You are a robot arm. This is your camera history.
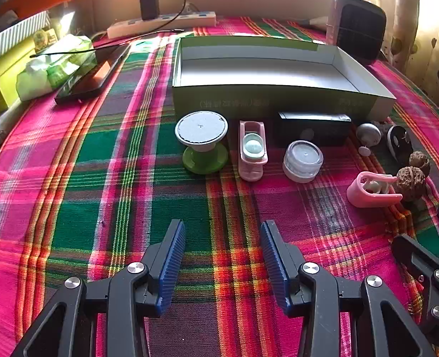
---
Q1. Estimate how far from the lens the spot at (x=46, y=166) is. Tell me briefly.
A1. Roughly 15.5 centimeters from the viewpoint.

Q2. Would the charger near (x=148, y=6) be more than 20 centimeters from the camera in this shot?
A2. yes

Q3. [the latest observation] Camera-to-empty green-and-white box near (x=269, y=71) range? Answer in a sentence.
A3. I'd say 24.9 centimeters.

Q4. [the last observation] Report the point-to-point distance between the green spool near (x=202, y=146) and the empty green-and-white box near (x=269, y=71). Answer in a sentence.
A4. They're about 18.2 centimeters apart.

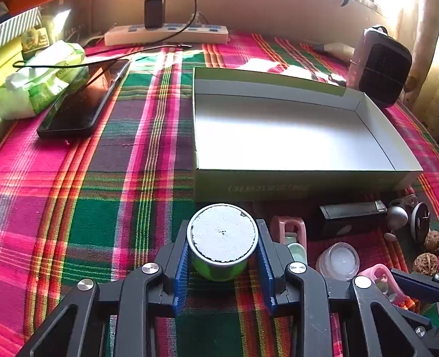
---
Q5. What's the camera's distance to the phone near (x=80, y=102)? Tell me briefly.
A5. 19.7 centimeters or so.

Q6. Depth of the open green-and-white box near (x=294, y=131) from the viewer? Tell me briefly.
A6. Roughly 21.6 centimeters from the viewpoint.

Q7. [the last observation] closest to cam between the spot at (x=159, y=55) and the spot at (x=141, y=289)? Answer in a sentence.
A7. It looks like the spot at (x=141, y=289) is nearer.

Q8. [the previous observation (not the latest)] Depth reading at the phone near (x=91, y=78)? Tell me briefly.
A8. 23.5 centimeters from the camera.

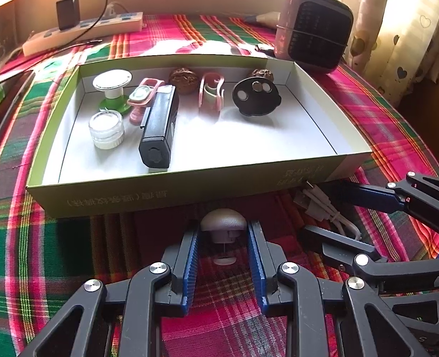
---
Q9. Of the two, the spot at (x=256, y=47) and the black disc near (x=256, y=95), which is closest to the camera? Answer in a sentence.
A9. It looks like the black disc near (x=256, y=95) is nearer.

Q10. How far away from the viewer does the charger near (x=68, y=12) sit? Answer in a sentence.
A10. I'd estimate 23.9 centimeters.

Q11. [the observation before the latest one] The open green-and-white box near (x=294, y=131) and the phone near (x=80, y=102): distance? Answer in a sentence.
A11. They're about 23.6 centimeters apart.

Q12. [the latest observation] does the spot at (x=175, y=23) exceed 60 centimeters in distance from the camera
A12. no

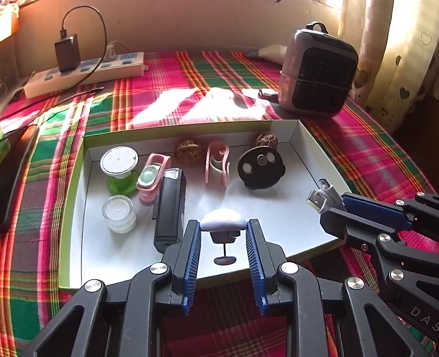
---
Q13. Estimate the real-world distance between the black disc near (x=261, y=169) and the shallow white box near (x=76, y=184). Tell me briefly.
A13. approx 16.9 centimeters

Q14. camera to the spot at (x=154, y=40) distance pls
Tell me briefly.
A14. 43.5 centimeters, roughly.

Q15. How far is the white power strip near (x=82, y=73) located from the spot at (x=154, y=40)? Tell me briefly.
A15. About 21.6 centimeters apart.

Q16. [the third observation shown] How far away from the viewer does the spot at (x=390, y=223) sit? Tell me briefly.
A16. Roughly 15.4 centimeters from the viewpoint.

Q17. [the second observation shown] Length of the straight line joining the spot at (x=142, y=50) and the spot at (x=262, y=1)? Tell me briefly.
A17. 35.6 centimeters or so.

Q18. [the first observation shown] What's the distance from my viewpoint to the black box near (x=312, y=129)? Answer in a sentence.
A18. The depth is 15.7 centimeters.

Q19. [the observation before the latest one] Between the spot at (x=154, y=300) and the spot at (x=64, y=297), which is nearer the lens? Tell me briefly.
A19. Going with the spot at (x=154, y=300).

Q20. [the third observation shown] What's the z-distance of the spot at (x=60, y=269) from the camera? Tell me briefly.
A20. Around 9.7 centimeters.

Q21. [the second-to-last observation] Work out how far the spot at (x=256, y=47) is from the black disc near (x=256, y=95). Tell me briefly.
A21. Straight line: 20.0 centimeters.

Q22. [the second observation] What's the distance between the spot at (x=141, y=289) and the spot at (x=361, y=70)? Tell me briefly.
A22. About 39.1 centimeters.

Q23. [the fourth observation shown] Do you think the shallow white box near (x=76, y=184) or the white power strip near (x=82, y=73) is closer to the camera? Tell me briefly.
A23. Going with the shallow white box.

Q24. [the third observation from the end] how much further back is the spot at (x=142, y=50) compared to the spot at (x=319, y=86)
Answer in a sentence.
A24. The gap is 7.1 centimeters.

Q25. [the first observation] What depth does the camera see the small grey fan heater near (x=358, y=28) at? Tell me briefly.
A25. Roughly 25.9 centimeters.

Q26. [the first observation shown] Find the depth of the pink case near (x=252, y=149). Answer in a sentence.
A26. The camera is 13.7 centimeters from the pink case near (x=252, y=149).

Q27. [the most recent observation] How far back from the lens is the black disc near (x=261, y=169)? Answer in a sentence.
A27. I'd estimate 20.7 centimeters.

